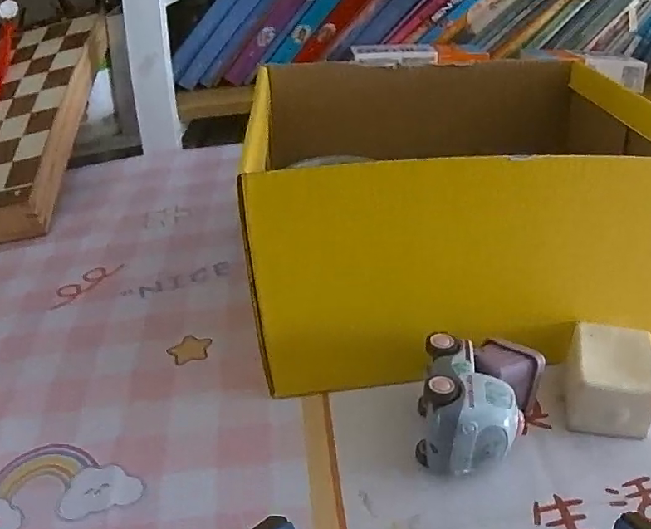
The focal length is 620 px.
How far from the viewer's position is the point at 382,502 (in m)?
0.245

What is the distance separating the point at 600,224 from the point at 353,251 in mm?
113

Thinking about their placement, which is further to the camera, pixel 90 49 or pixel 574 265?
pixel 90 49

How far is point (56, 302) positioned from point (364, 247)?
0.826ft

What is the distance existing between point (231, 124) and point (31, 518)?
52.5 cm

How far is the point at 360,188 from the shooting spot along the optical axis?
250 millimetres

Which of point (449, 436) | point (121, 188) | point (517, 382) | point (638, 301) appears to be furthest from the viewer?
point (121, 188)

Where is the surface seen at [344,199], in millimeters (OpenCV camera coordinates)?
(7, -26, 252)

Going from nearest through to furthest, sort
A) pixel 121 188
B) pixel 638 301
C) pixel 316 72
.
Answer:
pixel 638 301
pixel 316 72
pixel 121 188

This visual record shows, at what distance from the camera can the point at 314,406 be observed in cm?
29.8

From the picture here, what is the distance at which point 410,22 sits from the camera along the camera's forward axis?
0.668m

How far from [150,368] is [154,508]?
0.325 feet

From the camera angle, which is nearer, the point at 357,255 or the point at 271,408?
the point at 357,255

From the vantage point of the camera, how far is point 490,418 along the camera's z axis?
234mm

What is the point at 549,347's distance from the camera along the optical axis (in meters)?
0.301

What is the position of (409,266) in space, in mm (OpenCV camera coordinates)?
(37, 1, 270)

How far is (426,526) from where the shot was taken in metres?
0.231

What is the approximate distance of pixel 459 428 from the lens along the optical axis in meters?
0.232

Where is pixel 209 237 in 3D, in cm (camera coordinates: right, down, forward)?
(-8.8, -2.2, 46.3)

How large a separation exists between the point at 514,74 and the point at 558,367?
24.0 centimetres

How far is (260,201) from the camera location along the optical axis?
250mm

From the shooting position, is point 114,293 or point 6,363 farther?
point 114,293

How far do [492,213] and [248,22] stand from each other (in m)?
0.505
